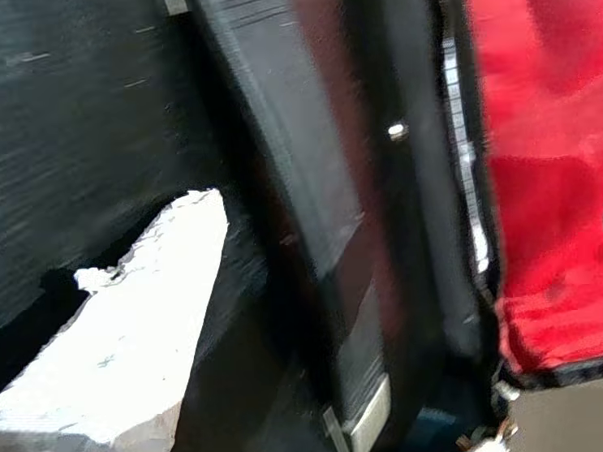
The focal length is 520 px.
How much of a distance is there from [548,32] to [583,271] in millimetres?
122

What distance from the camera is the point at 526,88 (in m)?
0.225

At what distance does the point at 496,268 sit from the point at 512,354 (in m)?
0.053

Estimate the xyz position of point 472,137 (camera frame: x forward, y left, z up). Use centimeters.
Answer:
(22.9, -7.8, 4.0)

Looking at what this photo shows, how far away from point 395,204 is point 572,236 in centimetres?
10.1

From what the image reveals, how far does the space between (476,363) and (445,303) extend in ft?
0.131

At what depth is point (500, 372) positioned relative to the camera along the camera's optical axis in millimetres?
271

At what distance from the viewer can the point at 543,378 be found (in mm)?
267

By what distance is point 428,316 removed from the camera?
25.7cm

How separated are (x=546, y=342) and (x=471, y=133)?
4.94 inches

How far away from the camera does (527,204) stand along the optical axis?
0.814 feet

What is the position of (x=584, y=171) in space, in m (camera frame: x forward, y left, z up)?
(0.231, -0.134, 0.026)

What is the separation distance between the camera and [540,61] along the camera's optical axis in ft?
0.713

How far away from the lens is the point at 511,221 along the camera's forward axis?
25.5cm

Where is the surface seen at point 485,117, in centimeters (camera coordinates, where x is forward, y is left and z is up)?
(23.7, -8.7, 5.1)

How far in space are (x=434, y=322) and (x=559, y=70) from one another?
135 mm

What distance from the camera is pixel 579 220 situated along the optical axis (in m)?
0.243

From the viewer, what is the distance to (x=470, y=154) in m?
0.232
